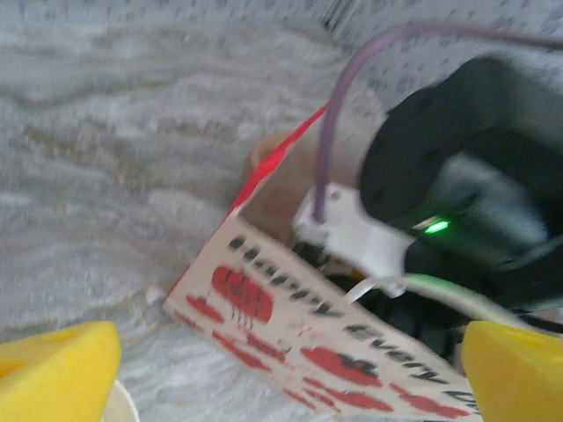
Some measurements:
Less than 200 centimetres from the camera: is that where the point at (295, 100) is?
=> Yes
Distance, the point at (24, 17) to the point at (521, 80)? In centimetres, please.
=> 61.2 centimetres
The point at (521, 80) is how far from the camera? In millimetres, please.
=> 108 millimetres
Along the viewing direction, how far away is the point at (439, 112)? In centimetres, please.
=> 11.8 centimetres
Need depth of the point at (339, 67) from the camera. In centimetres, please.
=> 74.9 centimetres
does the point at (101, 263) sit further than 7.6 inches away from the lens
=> Yes
